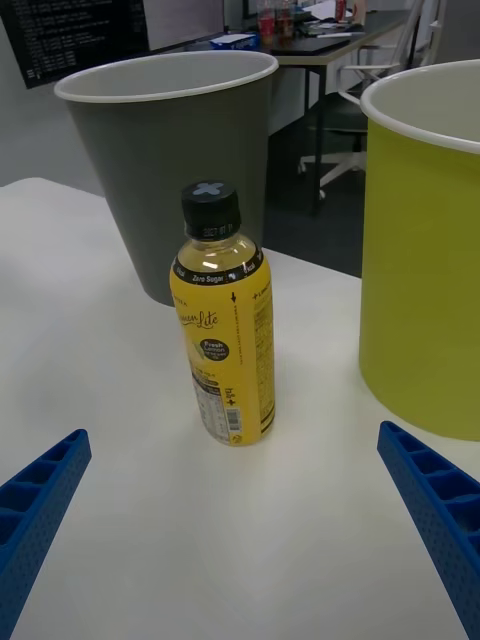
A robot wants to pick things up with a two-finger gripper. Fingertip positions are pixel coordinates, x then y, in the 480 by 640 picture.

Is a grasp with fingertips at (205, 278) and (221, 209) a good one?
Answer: Yes

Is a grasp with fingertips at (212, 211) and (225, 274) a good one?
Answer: Yes

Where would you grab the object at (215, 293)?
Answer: [[154, 239], [274, 253]]

